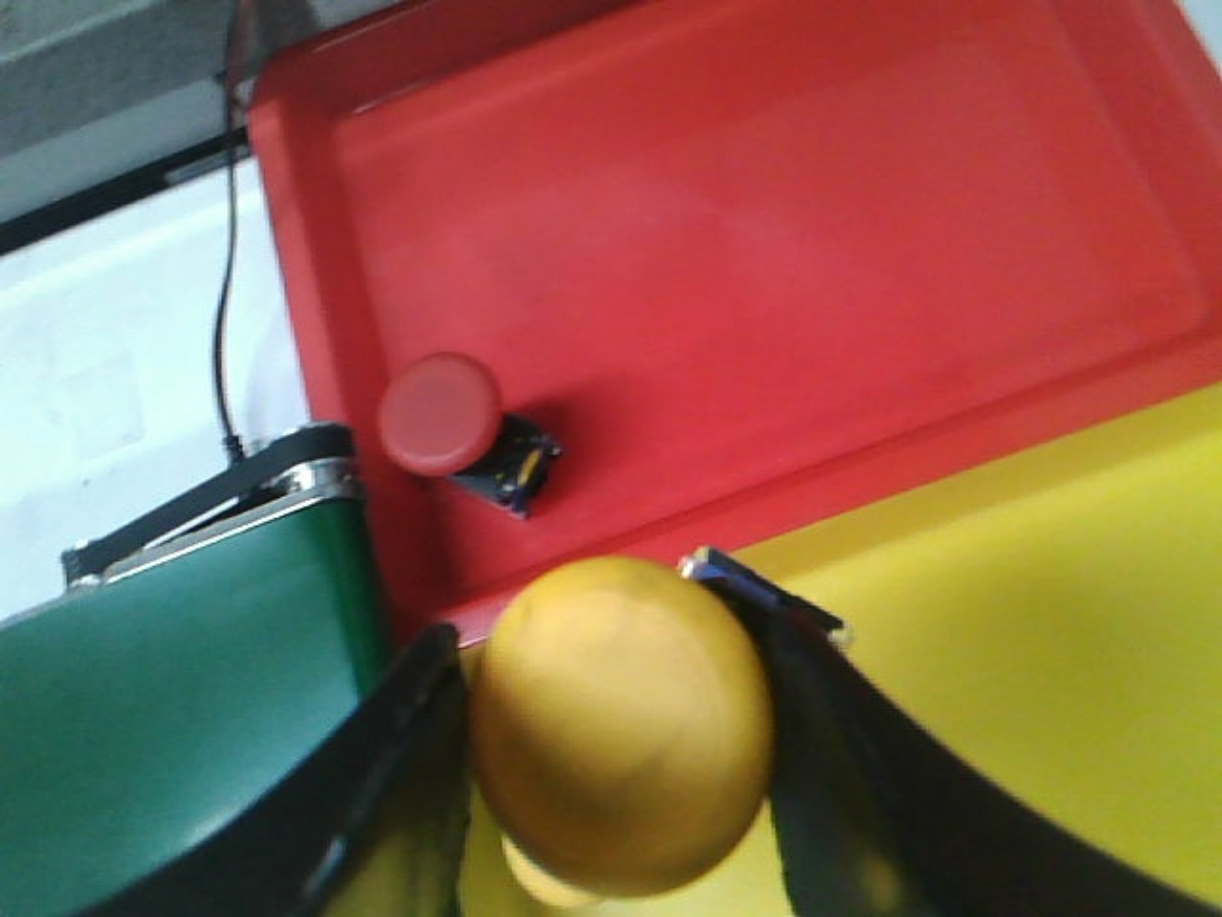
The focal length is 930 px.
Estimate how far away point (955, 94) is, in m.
0.363
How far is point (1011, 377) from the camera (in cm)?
32.7
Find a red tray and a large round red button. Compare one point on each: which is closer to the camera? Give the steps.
Red tray: at (799, 258), depth ≈ 35.6 cm
Large round red button: at (440, 415), depth ≈ 28.0 cm
Depths: 28.0 < 35.6
Answer: large round red button
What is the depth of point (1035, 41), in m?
0.362
